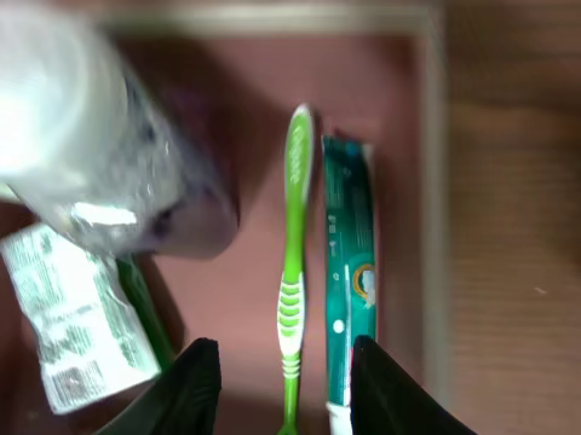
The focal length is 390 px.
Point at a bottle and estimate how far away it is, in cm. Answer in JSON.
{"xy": [41, 114], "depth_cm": 8.2}
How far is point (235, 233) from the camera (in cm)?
19.9
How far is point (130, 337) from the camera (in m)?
0.173
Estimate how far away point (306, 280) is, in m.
0.196
